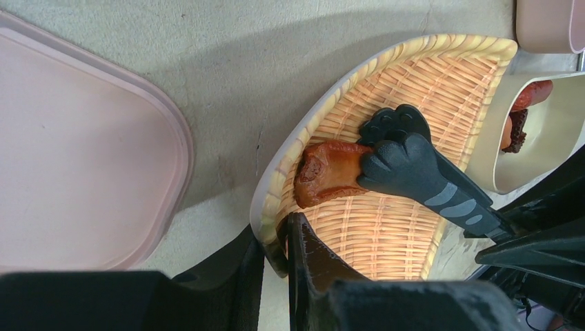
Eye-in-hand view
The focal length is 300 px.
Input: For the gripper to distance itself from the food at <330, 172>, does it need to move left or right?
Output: left
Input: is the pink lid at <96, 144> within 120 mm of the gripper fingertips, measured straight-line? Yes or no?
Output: yes
